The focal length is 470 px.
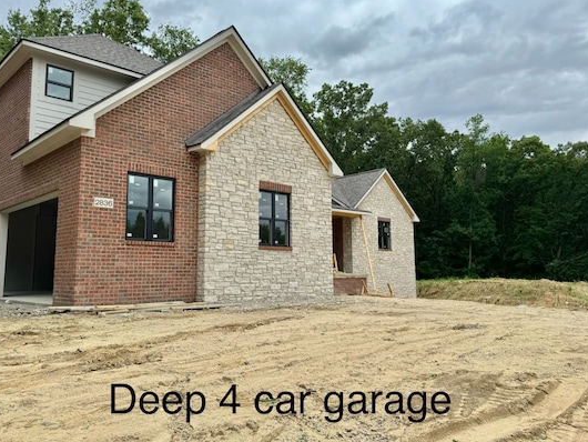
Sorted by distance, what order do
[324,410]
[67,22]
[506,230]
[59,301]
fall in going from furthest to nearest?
[506,230] → [67,22] → [59,301] → [324,410]

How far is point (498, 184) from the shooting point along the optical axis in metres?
39.4

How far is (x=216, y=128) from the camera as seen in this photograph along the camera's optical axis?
39.5ft

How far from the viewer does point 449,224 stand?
39.6m

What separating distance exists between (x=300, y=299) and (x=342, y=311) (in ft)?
9.38

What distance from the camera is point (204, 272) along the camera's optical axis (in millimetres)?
11486

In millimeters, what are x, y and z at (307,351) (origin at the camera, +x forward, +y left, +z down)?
(5786, -165, 1580)

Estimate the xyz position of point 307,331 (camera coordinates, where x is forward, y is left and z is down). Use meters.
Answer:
(7.32, -0.21, 1.69)

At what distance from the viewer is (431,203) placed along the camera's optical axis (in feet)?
133

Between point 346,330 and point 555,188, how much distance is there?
35.3 m

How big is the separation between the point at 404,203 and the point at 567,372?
2136cm

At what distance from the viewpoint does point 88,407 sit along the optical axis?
3.58m

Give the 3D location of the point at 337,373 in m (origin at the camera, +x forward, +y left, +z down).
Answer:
(4.76, -0.43, 1.52)

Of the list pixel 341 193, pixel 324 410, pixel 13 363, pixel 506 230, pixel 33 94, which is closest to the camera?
pixel 324 410

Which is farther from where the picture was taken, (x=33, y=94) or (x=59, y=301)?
(x=33, y=94)

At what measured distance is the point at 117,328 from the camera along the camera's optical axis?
292 inches

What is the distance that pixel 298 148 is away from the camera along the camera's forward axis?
45.5 ft

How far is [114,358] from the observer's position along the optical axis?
523 centimetres

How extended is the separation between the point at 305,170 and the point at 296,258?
2617 millimetres

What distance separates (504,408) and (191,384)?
2670 millimetres

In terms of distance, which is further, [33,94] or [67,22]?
[67,22]

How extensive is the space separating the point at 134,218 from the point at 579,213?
35.1 m

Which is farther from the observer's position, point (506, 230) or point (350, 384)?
point (506, 230)
